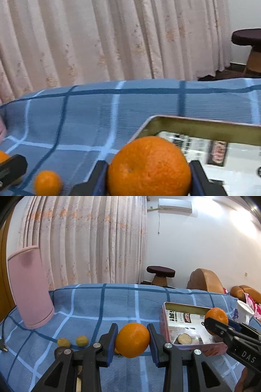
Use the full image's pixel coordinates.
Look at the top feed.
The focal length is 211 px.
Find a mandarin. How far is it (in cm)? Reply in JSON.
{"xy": [148, 179], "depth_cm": 9.6}
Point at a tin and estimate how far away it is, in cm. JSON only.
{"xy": [225, 125], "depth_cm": 23.3}
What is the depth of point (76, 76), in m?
1.179
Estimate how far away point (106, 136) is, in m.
0.319
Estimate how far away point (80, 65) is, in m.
1.201
